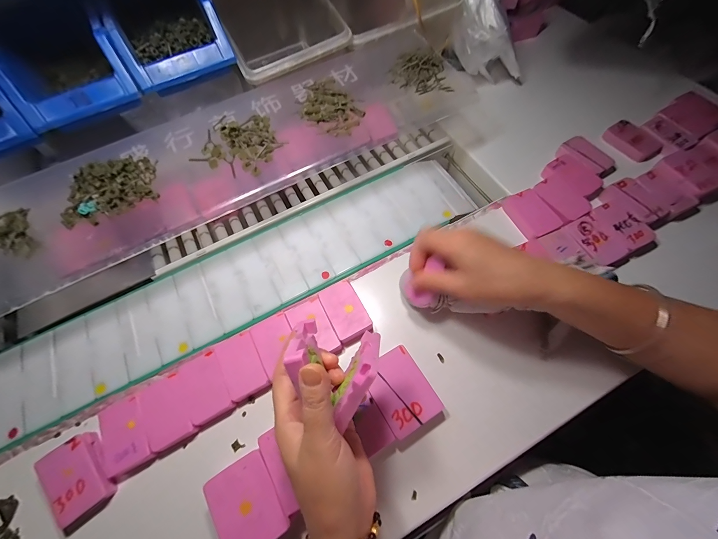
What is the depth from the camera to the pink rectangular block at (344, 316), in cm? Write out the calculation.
Edges: (333, 284), (359, 337)
Actual size across the view ≈ 7.2 cm
Size in pixels = √((359 - 333)² + (337 - 284)²) = 59 px
Focal length ≈ 310 px
Depth = focal length × actual size / size in pixels = 310 × 7.2 / 59 = 37.8 cm
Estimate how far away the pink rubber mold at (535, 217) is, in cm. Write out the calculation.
Edges: (514, 194), (548, 233)
Actual size across the view ≈ 7.1 cm
Size in pixels = √((548 - 514)² + (233 - 194)²) = 52 px
Depth = focal length × actual size / size in pixels = 310 × 7.1 / 52 = 42.3 cm
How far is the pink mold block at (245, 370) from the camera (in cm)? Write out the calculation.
Edges: (229, 338), (252, 395)
Actual size across the view ≈ 7.0 cm
Size in pixels = √((252 - 229)² + (395 - 338)²) = 61 px
Depth = focal length × actual size / size in pixels = 310 × 7.0 / 61 = 35.6 cm
